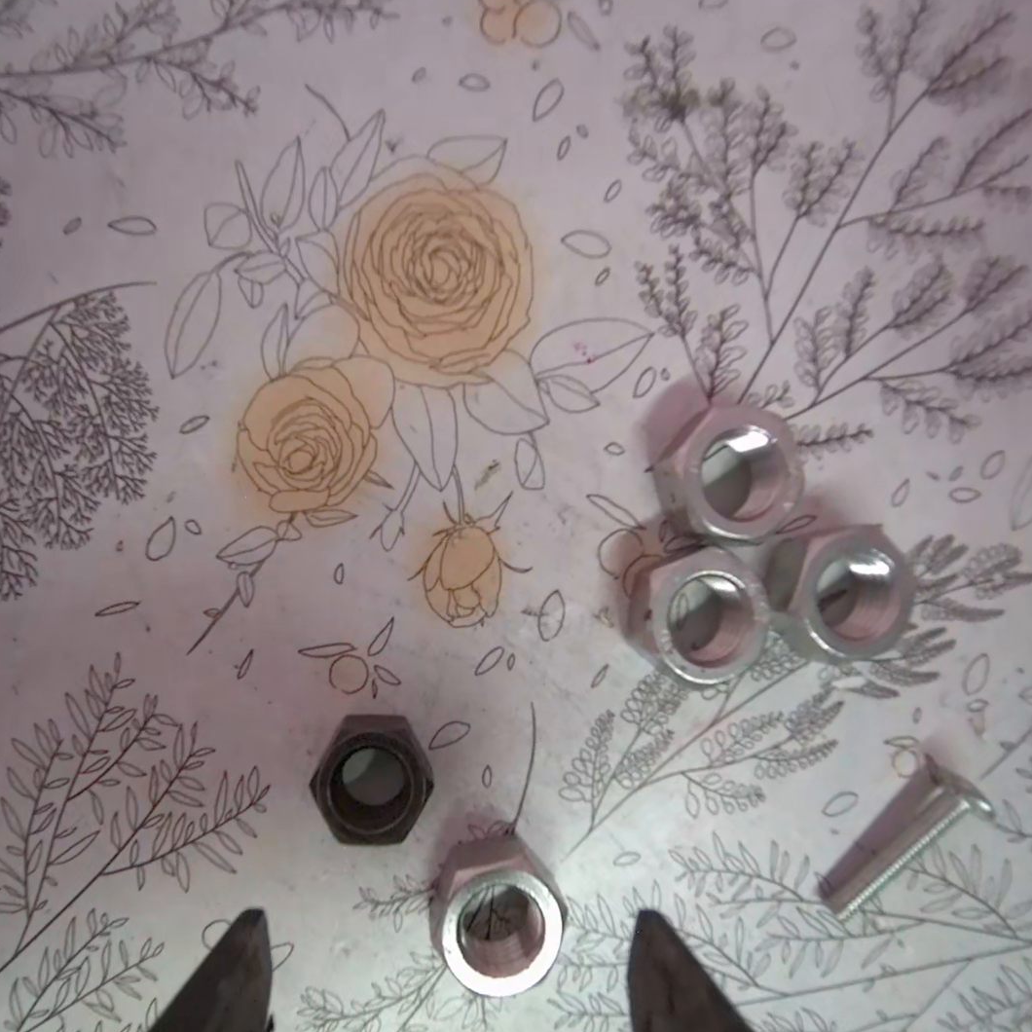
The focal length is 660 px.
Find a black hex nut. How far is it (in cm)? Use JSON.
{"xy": [373, 792], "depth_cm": 12.6}
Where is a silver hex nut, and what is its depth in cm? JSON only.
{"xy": [501, 931], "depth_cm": 13.0}
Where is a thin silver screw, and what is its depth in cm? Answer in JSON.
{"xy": [904, 851], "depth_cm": 13.1}
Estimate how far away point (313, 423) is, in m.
0.12
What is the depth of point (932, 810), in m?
0.13
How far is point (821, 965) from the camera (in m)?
0.14
